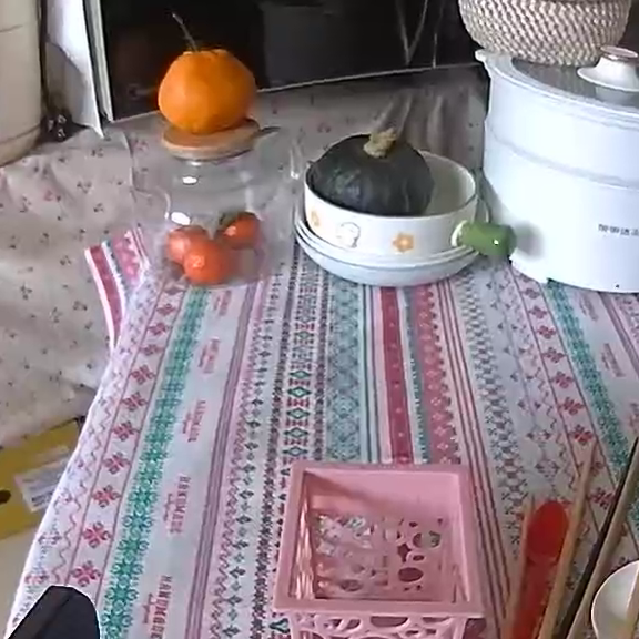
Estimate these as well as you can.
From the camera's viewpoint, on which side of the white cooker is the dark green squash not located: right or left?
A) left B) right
B)
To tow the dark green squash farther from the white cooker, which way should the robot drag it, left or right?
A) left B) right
A)
